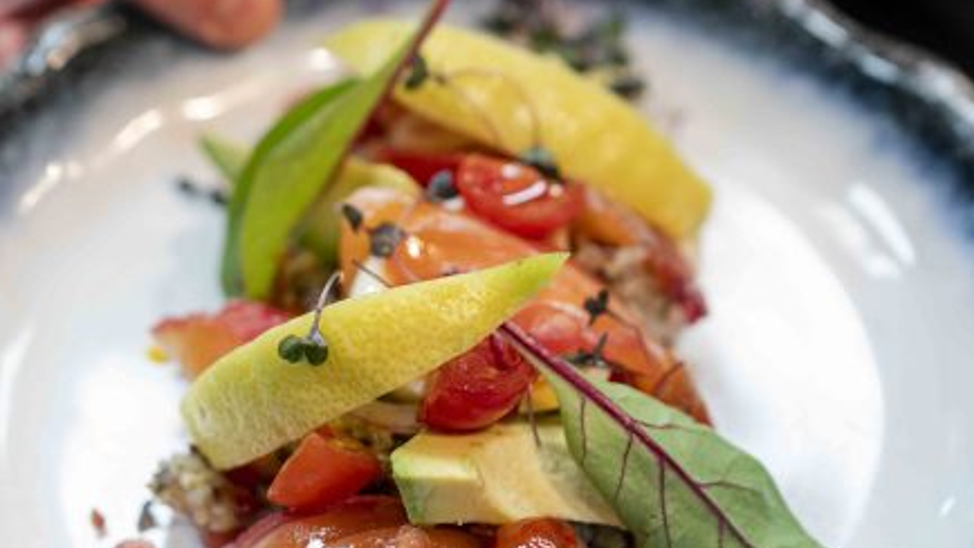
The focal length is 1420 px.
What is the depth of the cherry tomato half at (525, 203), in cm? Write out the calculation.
Endpoints: (456, 165), (575, 222)
Actual size ≈ 2.5 cm
Apparent size = sqrt((575 - 456)^2 + (222 - 165)^2) = 132 px
Depth = focal length * actual size / apparent size = 1420 * 2.5 / 132 = 26.9 cm
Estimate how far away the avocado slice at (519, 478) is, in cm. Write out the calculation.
Endpoints: (390, 458), (619, 524)
Actual size ≈ 3.8 cm
Apparent size = sqrt((619 - 390)^2 + (524 - 458)^2) = 238 px
Depth = focal length * actual size / apparent size = 1420 * 3.8 / 238 = 22.7 cm
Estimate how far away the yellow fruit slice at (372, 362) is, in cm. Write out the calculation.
Endpoints: (186, 435), (557, 254)
Actual size ≈ 6.5 cm
Apparent size = sqrt((557 - 186)^2 + (435 - 254)^2) = 413 px
Depth = focal length * actual size / apparent size = 1420 * 6.5 / 413 = 22.3 cm
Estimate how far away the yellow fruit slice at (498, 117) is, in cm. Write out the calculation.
Endpoints: (336, 32), (710, 211)
Actual size ≈ 8.7 cm
Apparent size = sqrt((710 - 336)^2 + (211 - 32)^2) = 415 px
Depth = focal length * actual size / apparent size = 1420 * 8.7 / 415 = 29.8 cm
